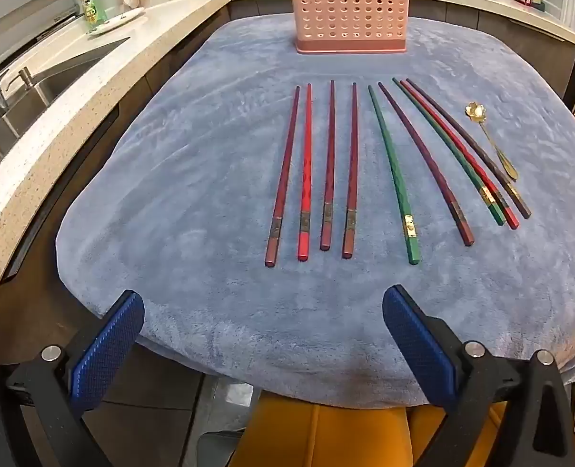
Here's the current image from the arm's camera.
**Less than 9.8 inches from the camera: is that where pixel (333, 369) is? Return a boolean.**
true

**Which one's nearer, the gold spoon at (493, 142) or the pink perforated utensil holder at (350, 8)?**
the gold spoon

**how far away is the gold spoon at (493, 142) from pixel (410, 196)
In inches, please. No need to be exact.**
6 inches

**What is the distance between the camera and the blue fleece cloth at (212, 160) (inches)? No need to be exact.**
11 inches

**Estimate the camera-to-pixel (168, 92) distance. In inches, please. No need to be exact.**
14 inches

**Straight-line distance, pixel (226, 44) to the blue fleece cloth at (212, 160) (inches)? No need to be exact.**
13 inches

